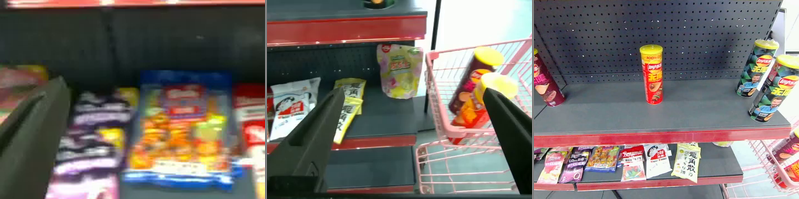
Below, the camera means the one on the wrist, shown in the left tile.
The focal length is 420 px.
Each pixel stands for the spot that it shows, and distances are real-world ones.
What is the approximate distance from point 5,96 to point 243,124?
436 millimetres

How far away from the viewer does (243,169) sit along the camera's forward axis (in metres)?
0.636

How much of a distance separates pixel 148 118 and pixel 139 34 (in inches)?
5.72

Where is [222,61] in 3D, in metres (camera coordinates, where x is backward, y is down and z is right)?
(-0.751, -0.068, 0.165)

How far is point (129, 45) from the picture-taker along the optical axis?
747 mm

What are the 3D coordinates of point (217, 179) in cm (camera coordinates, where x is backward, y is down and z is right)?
(-60.5, 11.9, 12.6)

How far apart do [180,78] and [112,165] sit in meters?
0.204

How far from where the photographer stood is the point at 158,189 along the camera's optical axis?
63.2cm

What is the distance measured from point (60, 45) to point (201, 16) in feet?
0.836

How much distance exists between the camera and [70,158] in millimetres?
685

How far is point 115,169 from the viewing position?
0.658 meters

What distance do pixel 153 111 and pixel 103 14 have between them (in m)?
0.180

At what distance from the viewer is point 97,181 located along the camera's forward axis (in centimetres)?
64.3

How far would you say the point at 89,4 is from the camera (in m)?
0.334

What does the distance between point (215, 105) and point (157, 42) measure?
0.492 ft

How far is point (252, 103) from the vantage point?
714 millimetres

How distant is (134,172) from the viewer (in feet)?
2.073

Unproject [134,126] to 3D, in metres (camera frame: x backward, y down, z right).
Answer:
(-0.694, 0.046, 0.006)
